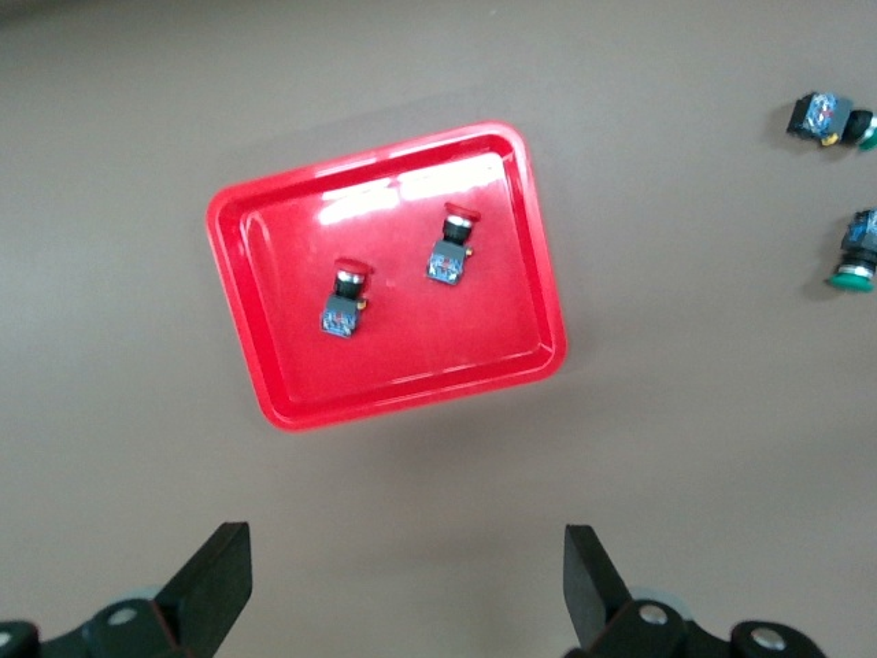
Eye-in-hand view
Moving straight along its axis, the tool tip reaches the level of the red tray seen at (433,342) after 41.1 cm.
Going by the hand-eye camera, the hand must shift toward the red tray up.
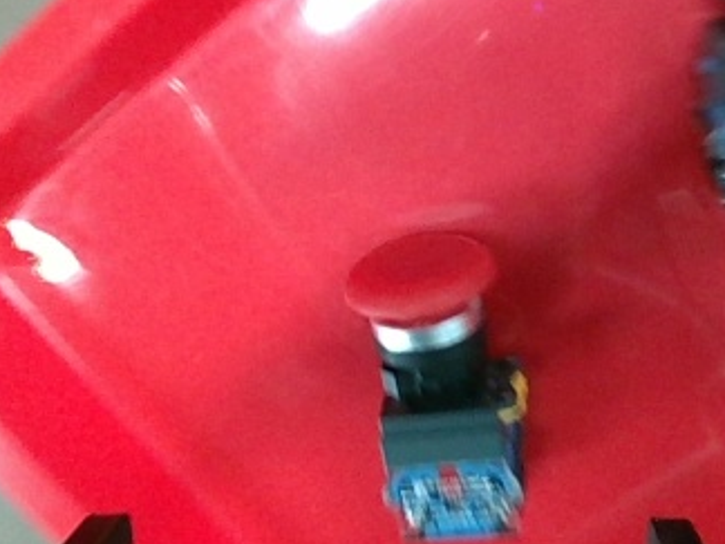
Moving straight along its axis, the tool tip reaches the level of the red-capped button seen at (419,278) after 5.3 cm.
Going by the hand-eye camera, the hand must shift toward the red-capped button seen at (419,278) up.
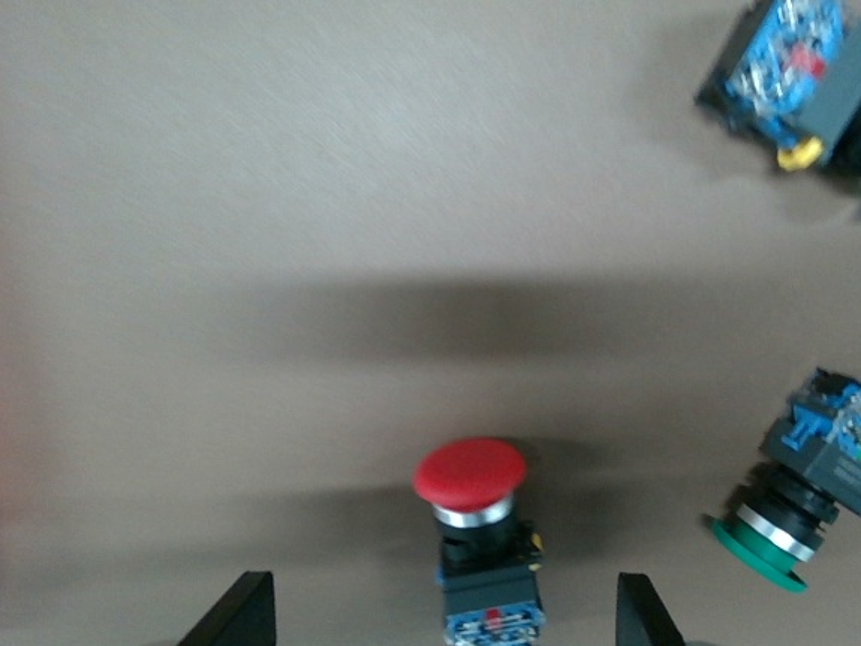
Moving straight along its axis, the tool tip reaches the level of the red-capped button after 3.6 cm.
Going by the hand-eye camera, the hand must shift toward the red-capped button up.
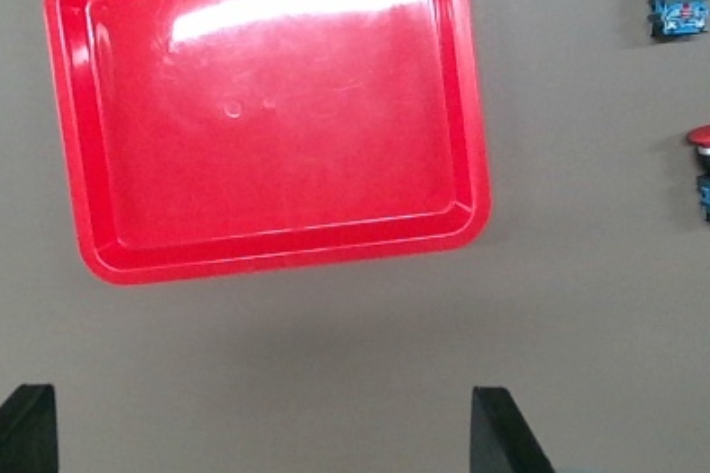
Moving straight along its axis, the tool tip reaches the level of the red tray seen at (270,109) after 41.7 cm.
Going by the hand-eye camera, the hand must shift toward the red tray up.
